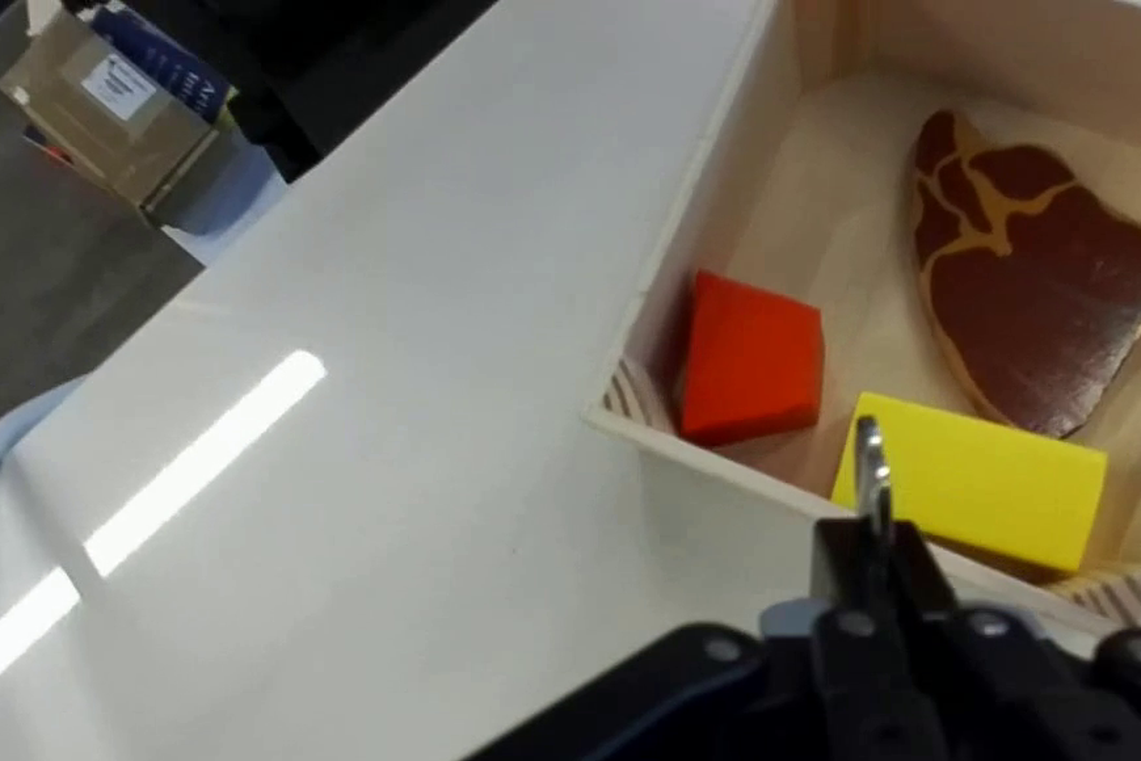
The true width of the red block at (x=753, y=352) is thirty-two millimetres.
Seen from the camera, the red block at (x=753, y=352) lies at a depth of two hundred thirty-three millimetres.
